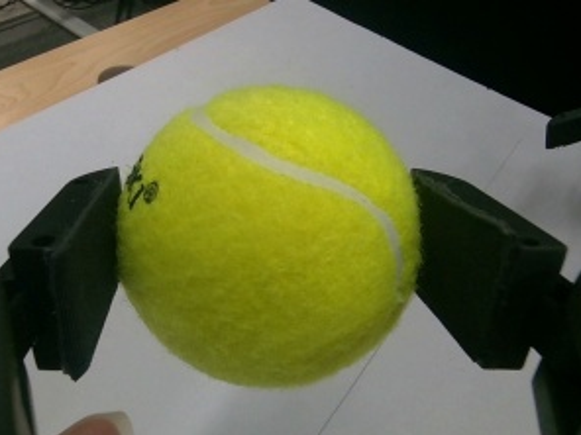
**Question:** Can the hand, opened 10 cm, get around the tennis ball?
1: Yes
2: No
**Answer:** 1

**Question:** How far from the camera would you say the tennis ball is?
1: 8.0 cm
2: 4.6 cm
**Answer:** 1

